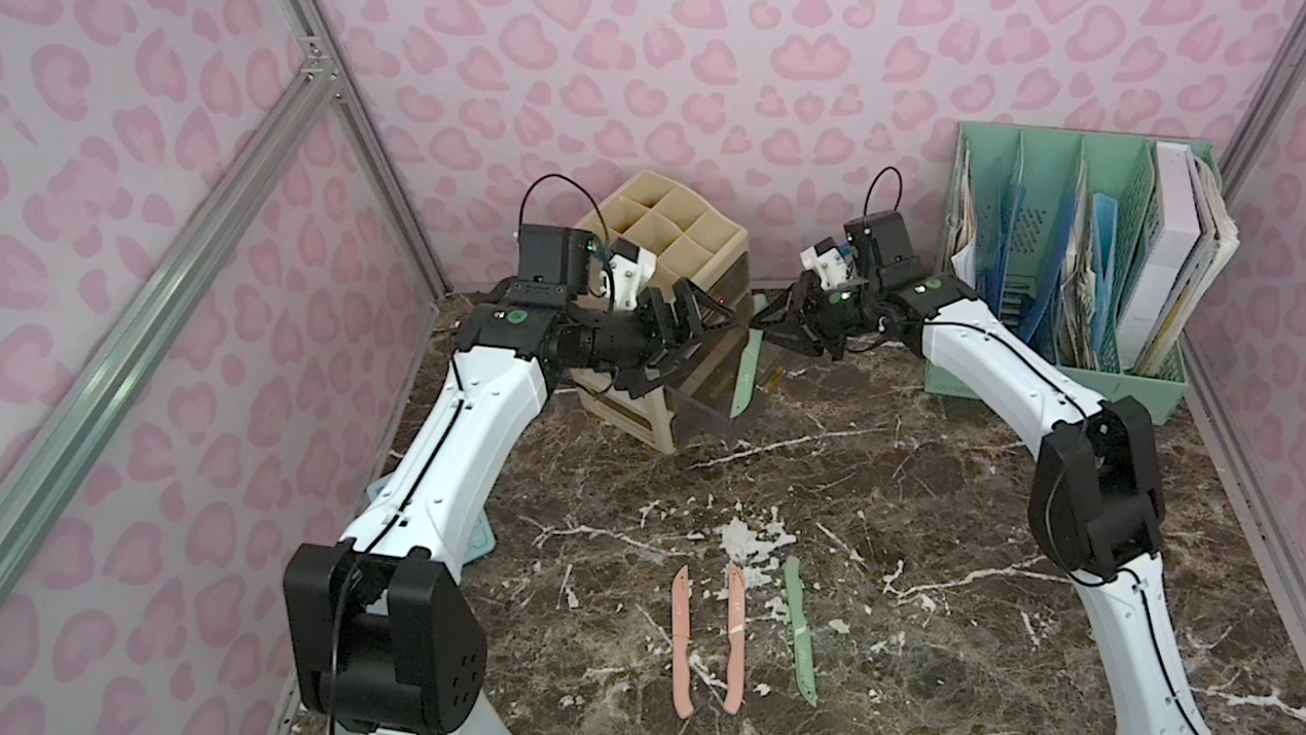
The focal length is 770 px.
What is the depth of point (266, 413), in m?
0.878
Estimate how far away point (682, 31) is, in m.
0.965
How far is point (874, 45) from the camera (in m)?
0.980
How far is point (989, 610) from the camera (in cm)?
89.9
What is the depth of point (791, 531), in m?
0.968
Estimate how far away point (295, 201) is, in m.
0.928
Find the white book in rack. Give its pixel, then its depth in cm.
(1192, 235), 91.8 cm
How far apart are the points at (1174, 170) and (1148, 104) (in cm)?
10.5
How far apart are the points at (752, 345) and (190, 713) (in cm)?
68.3
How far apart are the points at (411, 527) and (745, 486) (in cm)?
57.4
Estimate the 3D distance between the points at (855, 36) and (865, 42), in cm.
1.6
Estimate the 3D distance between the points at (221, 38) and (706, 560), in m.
0.775
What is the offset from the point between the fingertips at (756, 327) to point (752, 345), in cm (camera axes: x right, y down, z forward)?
-0.5, 2.2, -0.8
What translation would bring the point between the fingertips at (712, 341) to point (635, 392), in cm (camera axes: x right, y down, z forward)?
-7.8, 5.4, -2.1
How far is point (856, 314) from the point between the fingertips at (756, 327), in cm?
15.0
